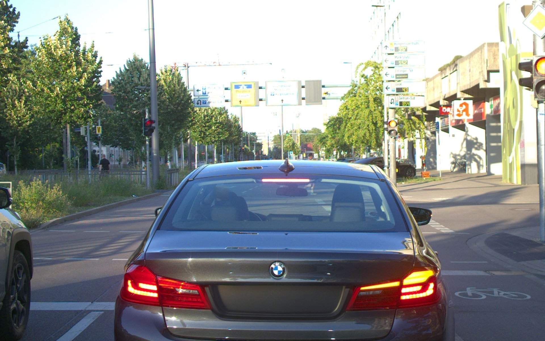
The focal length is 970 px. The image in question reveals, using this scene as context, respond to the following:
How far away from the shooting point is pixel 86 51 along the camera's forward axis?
3489 cm

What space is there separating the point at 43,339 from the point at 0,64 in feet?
62.4

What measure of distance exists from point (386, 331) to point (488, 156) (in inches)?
2336

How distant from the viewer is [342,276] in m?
4.49

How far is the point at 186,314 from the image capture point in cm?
463

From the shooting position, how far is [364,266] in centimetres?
452

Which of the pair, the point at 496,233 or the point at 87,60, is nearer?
the point at 496,233

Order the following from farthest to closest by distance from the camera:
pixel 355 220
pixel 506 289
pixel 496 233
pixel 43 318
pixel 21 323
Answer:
pixel 496 233
pixel 506 289
pixel 43 318
pixel 21 323
pixel 355 220

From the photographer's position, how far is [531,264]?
13.7 metres

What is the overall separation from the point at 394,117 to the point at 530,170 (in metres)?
6.92

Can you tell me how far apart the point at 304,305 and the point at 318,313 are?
0.09 m

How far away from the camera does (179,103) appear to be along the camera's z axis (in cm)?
6184

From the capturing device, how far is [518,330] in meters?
8.63

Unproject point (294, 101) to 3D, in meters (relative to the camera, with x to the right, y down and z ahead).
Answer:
(1.86, -4.99, 74.99)

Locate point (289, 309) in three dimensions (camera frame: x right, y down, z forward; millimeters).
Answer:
(86, 658, 4544)

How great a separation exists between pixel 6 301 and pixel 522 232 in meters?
13.8

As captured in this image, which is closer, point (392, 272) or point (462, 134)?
point (392, 272)

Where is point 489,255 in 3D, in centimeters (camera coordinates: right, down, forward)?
(340, 136, 1508)

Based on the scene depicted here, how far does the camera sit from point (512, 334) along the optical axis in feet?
27.7

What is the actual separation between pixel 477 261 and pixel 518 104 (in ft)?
101

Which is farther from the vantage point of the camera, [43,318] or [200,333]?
[43,318]

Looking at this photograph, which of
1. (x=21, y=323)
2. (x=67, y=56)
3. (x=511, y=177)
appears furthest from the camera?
(x=511, y=177)

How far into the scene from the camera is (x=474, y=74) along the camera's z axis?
53.1m
